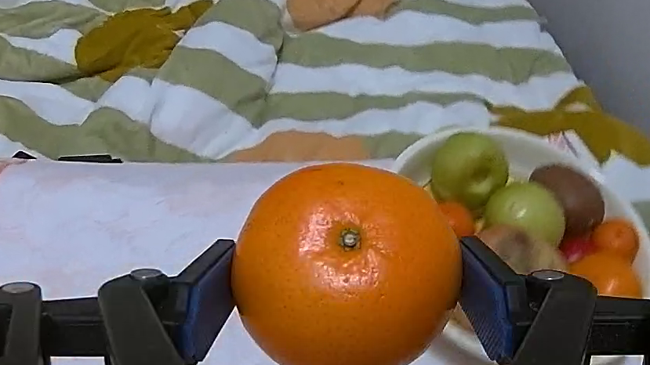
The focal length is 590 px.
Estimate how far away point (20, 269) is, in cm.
30.4
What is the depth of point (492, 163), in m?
0.379
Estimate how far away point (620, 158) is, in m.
0.621
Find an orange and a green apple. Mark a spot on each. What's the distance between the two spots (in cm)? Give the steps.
Orange: pixel (346, 266), depth ≈ 12.3 cm
Green apple: pixel (468, 168), depth ≈ 37.7 cm
Gap in the image plane ≈ 7.8 cm
Depth gap = 37.7 − 12.3 = 25.4 cm
Distance = √(gap in the image plane² + depth gap²) = √(7.8² + 25.4²) = 26.6 cm
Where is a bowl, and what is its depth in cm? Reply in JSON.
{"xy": [525, 150], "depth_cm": 43.4}
